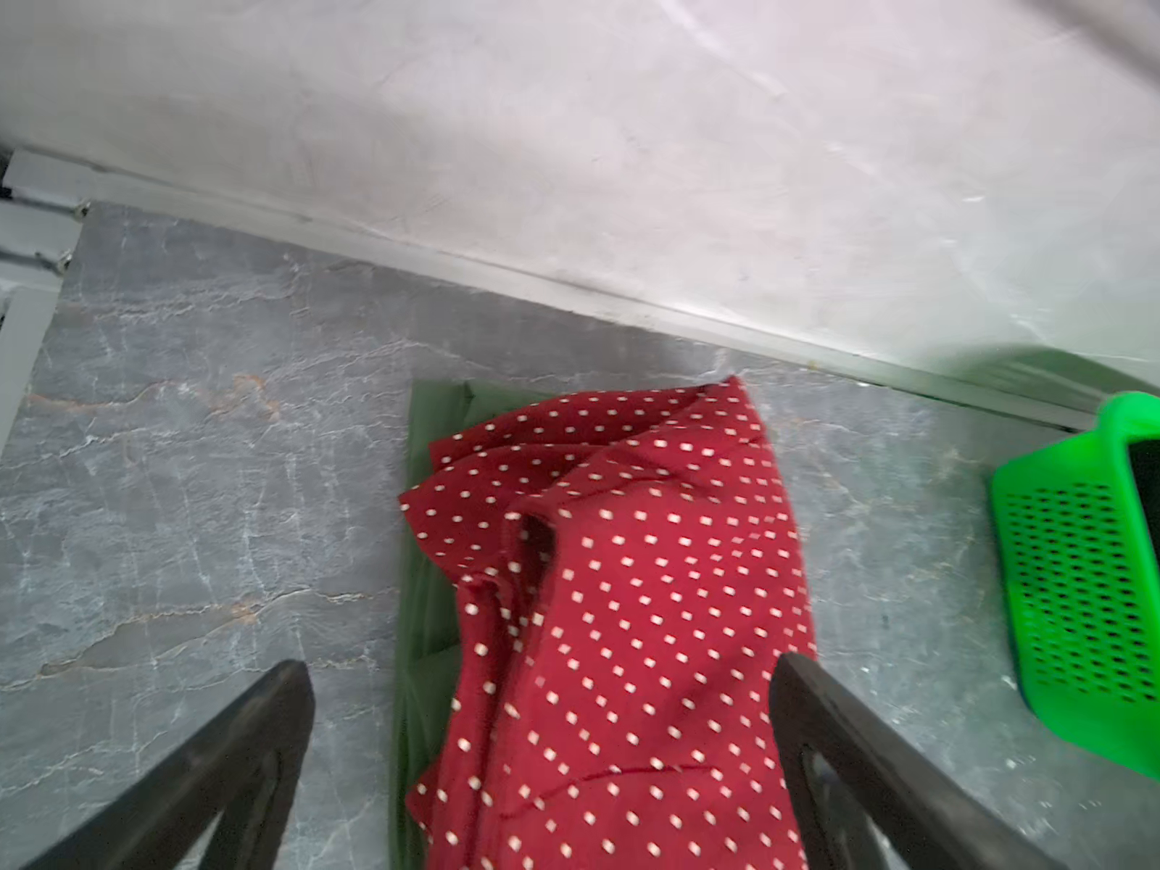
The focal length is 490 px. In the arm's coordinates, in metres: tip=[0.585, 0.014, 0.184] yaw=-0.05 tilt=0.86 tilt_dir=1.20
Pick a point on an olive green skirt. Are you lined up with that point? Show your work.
Olive green skirt: pixel (428, 641)
Where the gripper would land, going straight down: (465, 651)
Error right in the picture ≈ -0.002 m
Error up in the picture ≈ -0.003 m
Picture right, in the arm's axes = (cos(yaw), sin(yaw)) = (cos(-0.05), sin(-0.05)) = (0.999, -0.050)
Picture up, in the arm's axes = (-sin(yaw), cos(yaw)) = (0.050, 0.999)
Move = error right · picture right + error up · picture up = -0.002 · (0.999, -0.050) + (-0.003) · (0.050, 0.999) = (-0.002, -0.003) m
New position = tip + move = (0.585, 0.014) + (-0.002, -0.003) = (0.583, 0.011) m
Length of the move = √((-0.002)² + (-0.003)²) = 0.004 m
Lined up (within 0.02 m)? 0.004 < 0.02, so yes
